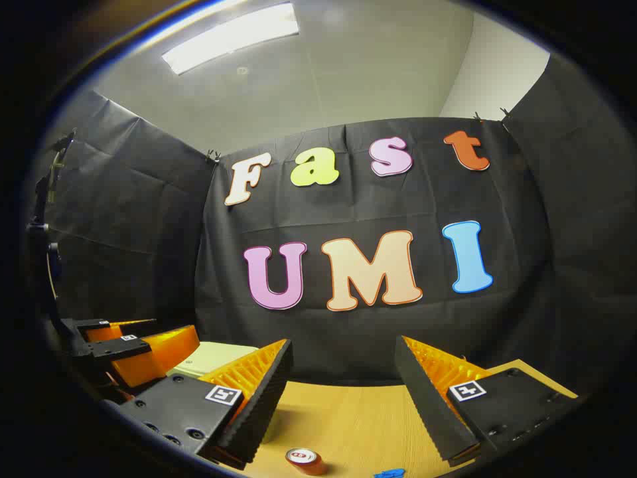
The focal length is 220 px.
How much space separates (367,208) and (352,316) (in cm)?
48.8

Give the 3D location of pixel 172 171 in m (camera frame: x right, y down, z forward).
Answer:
(-0.783, -0.429, 0.929)

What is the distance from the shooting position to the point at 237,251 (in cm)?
99.7

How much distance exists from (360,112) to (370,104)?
15.0 centimetres

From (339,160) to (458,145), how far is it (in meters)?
0.610

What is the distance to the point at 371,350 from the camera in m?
0.690

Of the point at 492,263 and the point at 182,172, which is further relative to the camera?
the point at 182,172

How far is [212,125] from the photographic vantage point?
1777mm

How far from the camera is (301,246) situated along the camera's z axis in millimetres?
909

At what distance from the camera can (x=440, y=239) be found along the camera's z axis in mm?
732

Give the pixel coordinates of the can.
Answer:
(304,459)

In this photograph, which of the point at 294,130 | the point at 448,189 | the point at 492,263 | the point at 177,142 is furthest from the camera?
the point at 294,130

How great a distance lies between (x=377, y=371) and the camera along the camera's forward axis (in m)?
0.659

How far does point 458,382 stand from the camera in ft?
0.227

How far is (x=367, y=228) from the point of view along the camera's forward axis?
2.779 feet

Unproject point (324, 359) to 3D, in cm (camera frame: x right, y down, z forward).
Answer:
(1.4, 53.0, 73.5)

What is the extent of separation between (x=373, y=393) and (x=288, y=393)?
311 millimetres

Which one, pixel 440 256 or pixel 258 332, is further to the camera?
pixel 258 332
